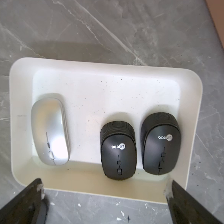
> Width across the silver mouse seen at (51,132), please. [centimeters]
Approximately 5.8 cm.
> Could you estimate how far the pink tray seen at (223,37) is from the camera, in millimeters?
Approximately 188 mm.
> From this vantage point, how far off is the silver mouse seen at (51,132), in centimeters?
Approximately 21.6 cm.
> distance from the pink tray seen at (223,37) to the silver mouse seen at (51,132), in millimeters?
Approximately 298 mm.
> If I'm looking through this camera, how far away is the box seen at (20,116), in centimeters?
Approximately 22.2 cm.
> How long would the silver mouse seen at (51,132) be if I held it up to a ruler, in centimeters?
Approximately 11.3 cm.
